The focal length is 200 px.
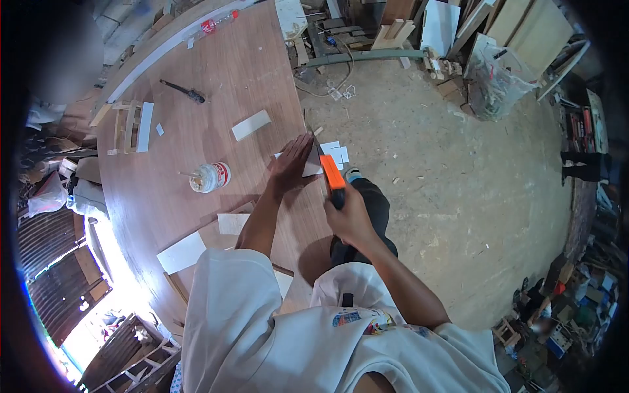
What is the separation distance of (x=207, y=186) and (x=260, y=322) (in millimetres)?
420

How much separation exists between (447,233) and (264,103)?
1.609 meters

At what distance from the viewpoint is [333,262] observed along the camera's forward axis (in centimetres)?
51.9

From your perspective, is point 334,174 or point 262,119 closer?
point 334,174

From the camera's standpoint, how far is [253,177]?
586 mm

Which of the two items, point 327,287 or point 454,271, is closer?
point 327,287

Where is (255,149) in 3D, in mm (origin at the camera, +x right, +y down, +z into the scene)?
(-211, -161, 566)

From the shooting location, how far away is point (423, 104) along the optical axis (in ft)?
3.934

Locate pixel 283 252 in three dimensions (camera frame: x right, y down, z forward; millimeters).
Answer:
(-138, 159, 638)

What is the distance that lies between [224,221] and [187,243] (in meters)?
0.239

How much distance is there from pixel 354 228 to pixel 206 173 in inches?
15.74

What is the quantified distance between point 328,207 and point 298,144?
0.265 metres

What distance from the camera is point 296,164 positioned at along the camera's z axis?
21.14 inches

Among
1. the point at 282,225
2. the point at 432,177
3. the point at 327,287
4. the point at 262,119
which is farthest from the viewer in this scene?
the point at 432,177

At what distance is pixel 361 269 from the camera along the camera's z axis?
1.554ft

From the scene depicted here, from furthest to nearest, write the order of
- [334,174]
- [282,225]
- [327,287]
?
[282,225] → [327,287] → [334,174]

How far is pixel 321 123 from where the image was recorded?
1253mm

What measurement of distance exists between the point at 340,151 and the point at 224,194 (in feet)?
1.284

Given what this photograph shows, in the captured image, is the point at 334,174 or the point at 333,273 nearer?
the point at 334,174

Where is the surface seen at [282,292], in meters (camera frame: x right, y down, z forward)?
(-0.152, 0.317, 0.660)

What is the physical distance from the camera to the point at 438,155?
50.77 inches

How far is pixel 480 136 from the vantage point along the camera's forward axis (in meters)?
1.243

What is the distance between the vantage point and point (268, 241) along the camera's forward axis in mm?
356
